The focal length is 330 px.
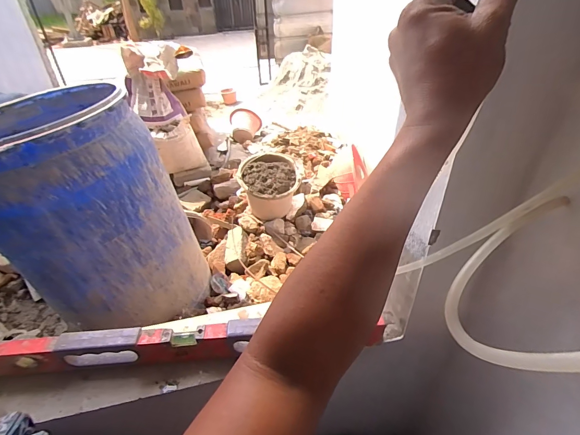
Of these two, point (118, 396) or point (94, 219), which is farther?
point (94, 219)

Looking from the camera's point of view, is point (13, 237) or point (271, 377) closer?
point (271, 377)

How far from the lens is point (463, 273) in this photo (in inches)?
11.93

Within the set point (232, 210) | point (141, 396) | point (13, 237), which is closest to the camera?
point (141, 396)

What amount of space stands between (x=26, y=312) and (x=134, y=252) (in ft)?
2.410

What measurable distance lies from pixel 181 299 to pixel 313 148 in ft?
4.570

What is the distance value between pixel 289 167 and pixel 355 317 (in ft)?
3.862

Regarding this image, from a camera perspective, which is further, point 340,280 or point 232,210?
point 232,210

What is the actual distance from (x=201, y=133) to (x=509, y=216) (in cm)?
185.6

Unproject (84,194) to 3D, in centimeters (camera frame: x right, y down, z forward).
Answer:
(-45.1, -5.0, 71.6)

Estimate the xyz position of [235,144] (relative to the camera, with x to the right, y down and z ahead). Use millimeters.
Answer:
(-382, -505, 2302)

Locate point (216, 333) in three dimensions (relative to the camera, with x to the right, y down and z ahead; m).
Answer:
(-0.102, 0.161, 0.459)

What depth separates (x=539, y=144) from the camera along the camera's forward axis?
0.348m

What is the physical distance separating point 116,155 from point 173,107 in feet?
3.510

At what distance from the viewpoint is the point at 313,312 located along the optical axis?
257 mm

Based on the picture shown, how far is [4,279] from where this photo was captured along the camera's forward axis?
1.227 meters

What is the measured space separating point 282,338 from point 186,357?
27.0 cm

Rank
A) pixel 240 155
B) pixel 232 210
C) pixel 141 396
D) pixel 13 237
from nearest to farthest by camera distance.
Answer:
pixel 141 396
pixel 13 237
pixel 232 210
pixel 240 155

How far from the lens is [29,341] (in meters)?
0.447

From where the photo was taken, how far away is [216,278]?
1172 mm

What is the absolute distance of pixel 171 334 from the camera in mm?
458

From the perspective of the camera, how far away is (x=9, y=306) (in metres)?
1.242

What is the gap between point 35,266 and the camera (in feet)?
2.582
